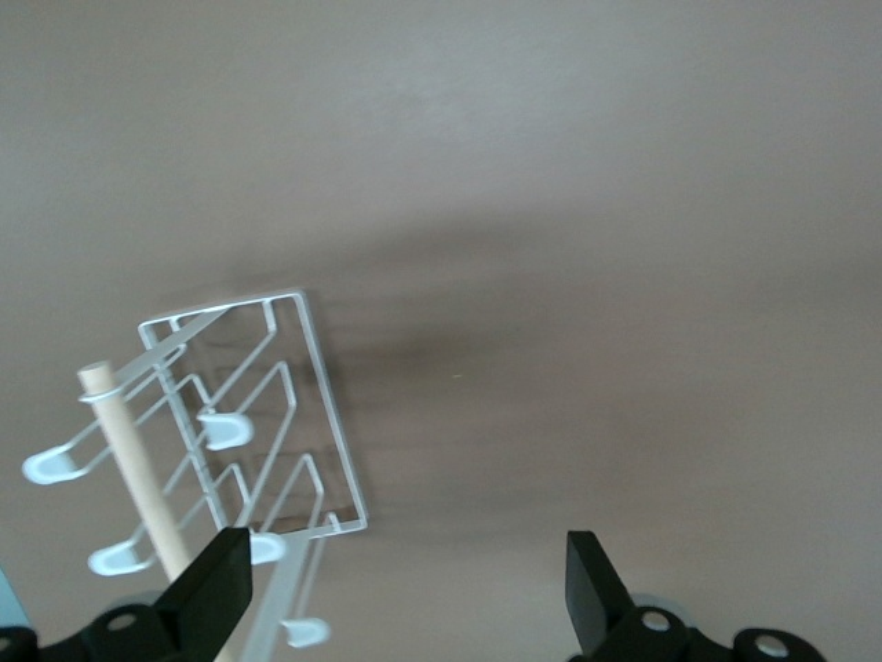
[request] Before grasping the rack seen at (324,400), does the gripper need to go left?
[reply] yes
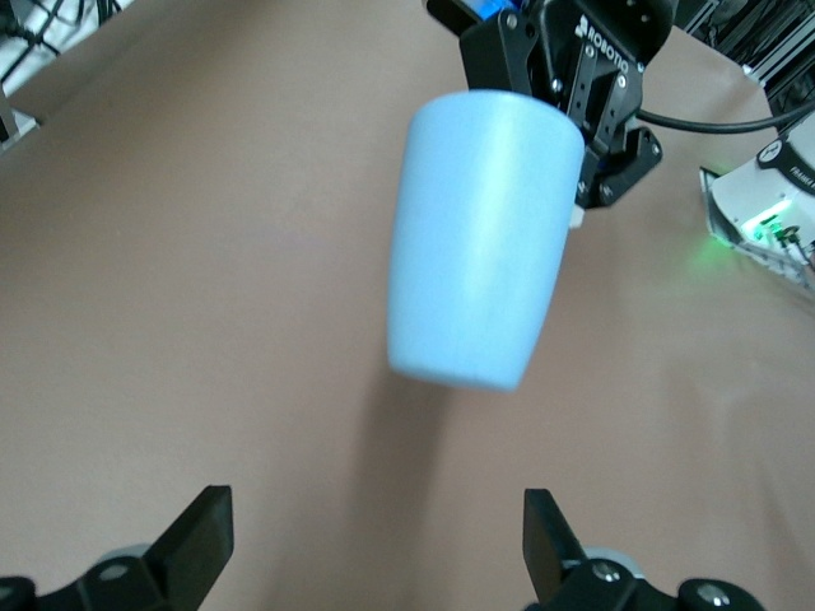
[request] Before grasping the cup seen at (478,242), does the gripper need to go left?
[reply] no
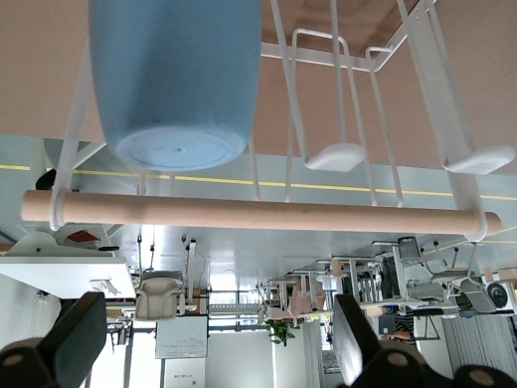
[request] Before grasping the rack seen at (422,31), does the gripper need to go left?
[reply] no
